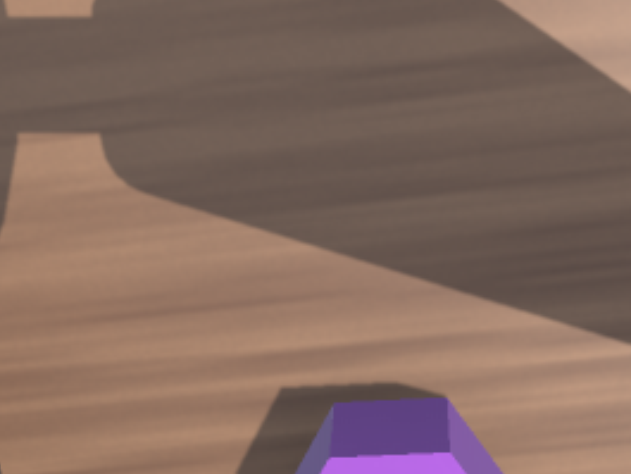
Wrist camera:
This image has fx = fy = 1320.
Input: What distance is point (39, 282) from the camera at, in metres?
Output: 0.127m.
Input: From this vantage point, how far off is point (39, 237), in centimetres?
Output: 12.5cm.
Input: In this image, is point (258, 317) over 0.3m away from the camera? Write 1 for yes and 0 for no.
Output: 0
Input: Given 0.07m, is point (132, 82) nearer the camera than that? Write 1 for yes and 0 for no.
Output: 0
